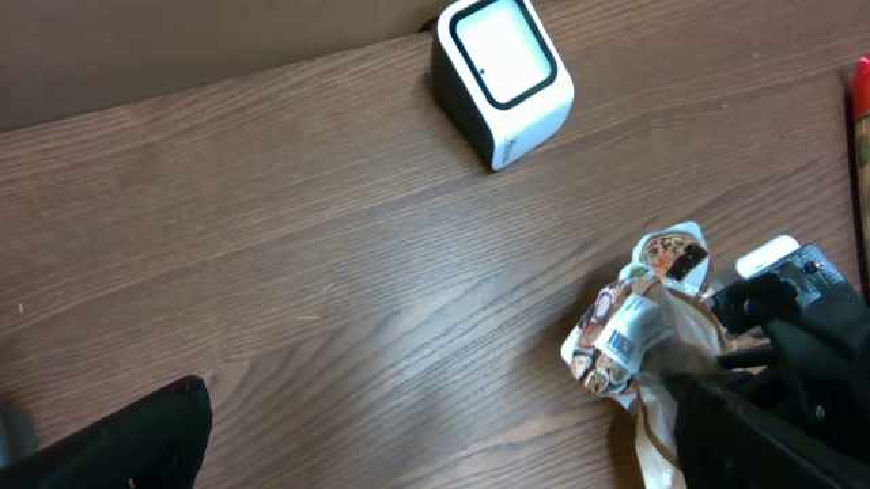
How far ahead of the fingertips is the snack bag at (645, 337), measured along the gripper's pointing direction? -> 165mm
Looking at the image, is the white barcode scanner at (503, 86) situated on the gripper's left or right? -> right
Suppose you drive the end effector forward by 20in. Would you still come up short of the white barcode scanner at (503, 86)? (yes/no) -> no
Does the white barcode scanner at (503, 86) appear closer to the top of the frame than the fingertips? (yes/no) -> yes
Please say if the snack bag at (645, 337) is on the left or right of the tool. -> right
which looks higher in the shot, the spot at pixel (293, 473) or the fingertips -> the fingertips
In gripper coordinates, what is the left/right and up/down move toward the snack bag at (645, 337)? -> right: 138mm, then down: 111mm
